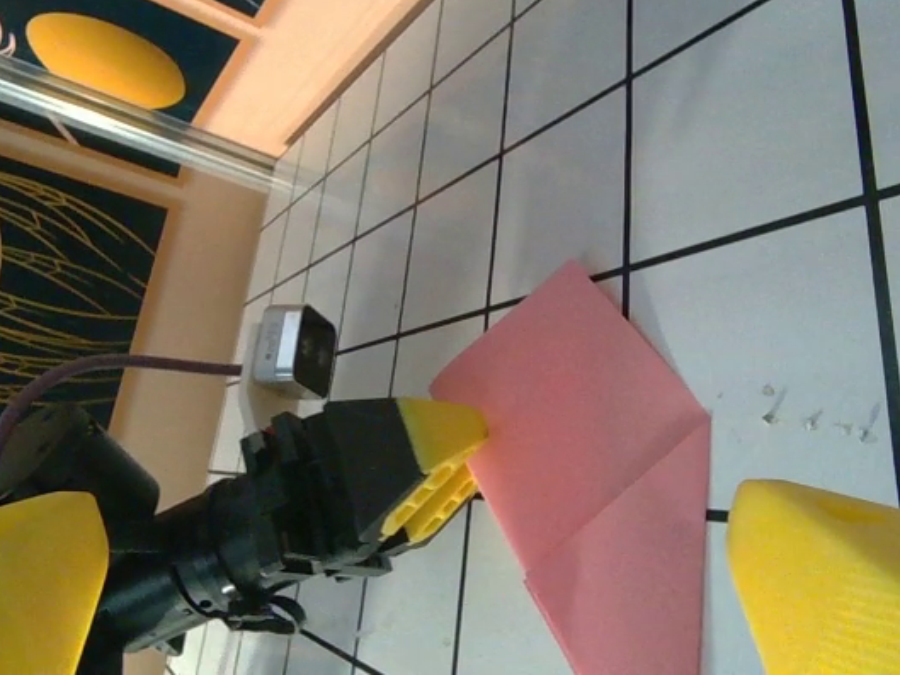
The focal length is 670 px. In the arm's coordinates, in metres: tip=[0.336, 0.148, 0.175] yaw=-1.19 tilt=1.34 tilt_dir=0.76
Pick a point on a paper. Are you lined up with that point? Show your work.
Paper: pixel (601, 437)
Spot straight below the gripper: right of the image
Offset right in the image ≈ -0.097 m
Offset up in the image ≈ 0.086 m
Image right, in the arm's axes = (cos(yaw), sin(yaw)) = (cos(-1.19), sin(-1.19)) = (0.372, -0.928)
Image up, in the arm's axes = (-sin(yaw), cos(yaw)) = (0.928, 0.372)
Move = offset right × image right + offset up × image up = -0.097 × (0.372, -0.928) + 0.086 × (0.928, 0.372) = (0.044, 0.122) m
New position = tip + move = (0.336, 0.148) + (0.044, 0.122) = (0.380, 0.270) m
Length of the move = √(0.044² + 0.122²) = 0.130 m
Lined up (within 0.02 m)? 0.130 ≥ 0.02, so no
